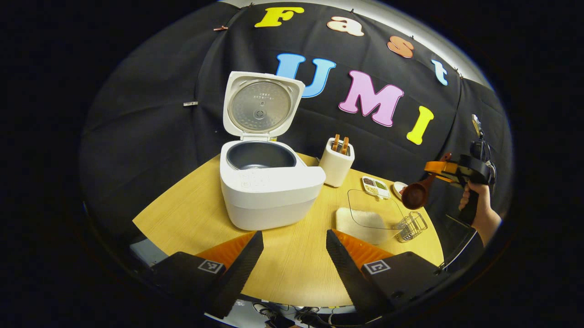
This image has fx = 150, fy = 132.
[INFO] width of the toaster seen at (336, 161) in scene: 12 centimetres.
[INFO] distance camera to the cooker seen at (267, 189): 25 centimetres.
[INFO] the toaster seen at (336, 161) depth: 54 centimetres.
